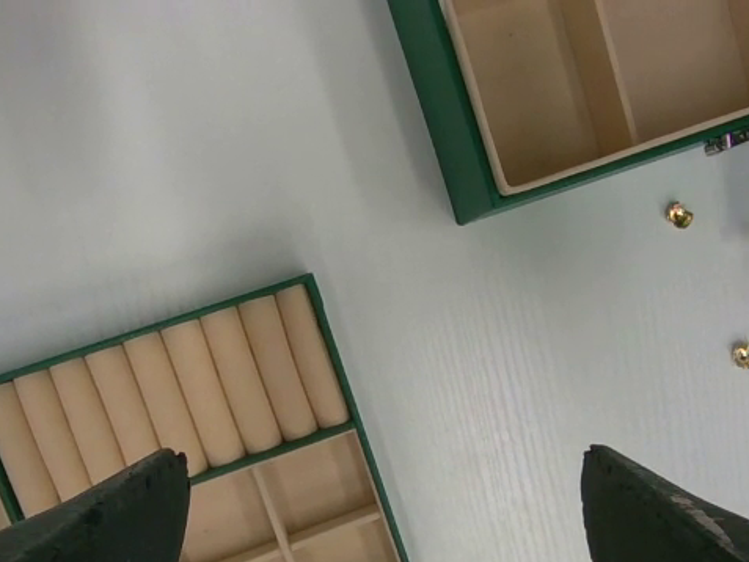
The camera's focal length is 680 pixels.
What's the distance to the green jewelry box at pixel (215, 385) from the camera position? Tell me briefly.
Answer:
Maybe 0.286 meters.
What's the distance to the gold stud at pixel (677, 215) from the camera position? Tell me briefly.
Answer:
Maybe 0.322 meters.
pointing line of jaws within 0.05 meters of the green jewelry box at pixel (215, 385)
Answer:
No
Side offset from my fingertips to the gold stud at pixel (677, 215)? Tell me briefly.
Answer:
Looks like 0.140 meters right.
